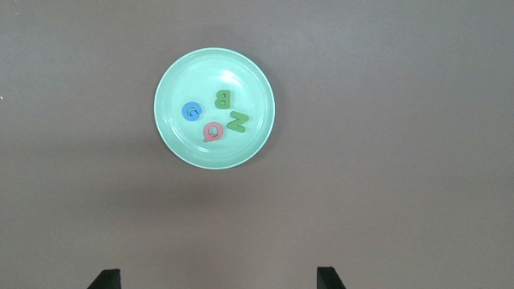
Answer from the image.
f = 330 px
**Question:** Sideways, where's the green plate at pixel (215, 103) compared to the fingertips in cm?
**Answer:** Approximately 2.9 cm to the left.

**Question:** Up-down offset from the TCP line to the green plate at pixel (215, 103), per the wrist camera in cm?
**Answer:** Should be 9.6 cm up.

**Question:** camera to the green plate at pixel (215, 103) distance pls
(Unit: cm)
**Answer:** It's 56.3 cm away.

